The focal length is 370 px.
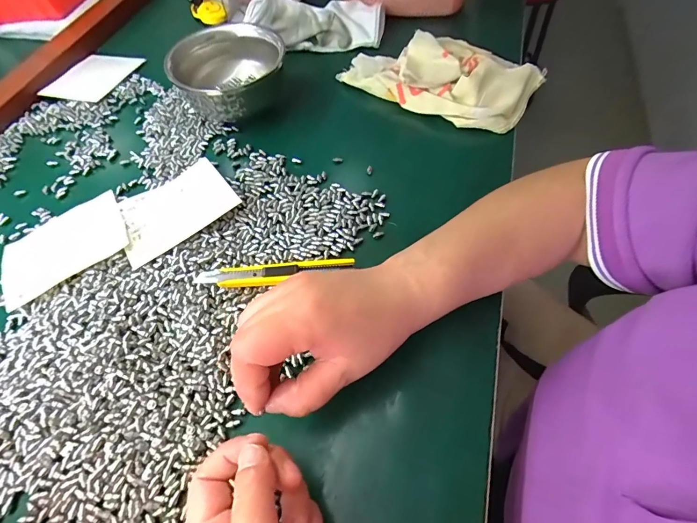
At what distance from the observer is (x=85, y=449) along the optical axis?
257 millimetres

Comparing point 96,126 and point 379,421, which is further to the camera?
point 96,126

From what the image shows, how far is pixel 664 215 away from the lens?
24.1 cm

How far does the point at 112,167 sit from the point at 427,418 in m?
0.407

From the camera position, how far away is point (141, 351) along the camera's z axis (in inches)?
11.29

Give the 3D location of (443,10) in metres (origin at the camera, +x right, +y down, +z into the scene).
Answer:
(0.136, -0.359, 0.536)

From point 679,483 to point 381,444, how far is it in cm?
16.0

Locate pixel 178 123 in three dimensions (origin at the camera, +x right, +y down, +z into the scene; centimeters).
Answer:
(-19.9, -16.2, 43.8)

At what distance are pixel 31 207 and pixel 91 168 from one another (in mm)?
69

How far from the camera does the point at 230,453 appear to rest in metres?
0.207

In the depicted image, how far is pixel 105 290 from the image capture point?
0.316 m

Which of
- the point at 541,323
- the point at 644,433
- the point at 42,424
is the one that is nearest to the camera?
the point at 644,433

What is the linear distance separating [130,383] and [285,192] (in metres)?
0.211

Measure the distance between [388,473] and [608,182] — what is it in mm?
262

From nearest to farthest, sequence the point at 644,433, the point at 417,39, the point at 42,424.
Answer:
the point at 644,433, the point at 42,424, the point at 417,39

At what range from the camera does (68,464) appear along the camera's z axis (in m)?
0.254

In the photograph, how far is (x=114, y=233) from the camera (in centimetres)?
35.1

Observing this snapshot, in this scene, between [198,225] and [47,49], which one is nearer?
[198,225]

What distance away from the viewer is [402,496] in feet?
0.788

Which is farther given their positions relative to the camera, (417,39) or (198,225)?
(417,39)

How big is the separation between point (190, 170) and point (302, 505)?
33.2cm

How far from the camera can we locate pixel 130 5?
597 millimetres

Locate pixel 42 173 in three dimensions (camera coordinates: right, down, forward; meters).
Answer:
(-0.335, -0.096, 0.410)
